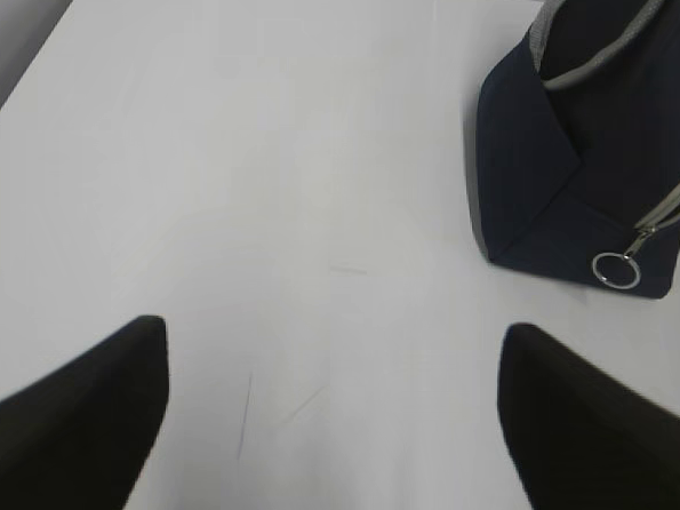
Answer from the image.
For this photo, is the surface at column 4, row 172 or the surface at column 577, row 230 closer to the camera? -> the surface at column 577, row 230
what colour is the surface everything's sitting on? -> white or pale grey
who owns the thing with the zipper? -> can't tell from the photo
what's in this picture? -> a dark fabric pouch or bag with a ring on its zipper pull sits at the upper right of a mostly bare, scuffed white surface, with two dark gripper fingers at the bottom corners.
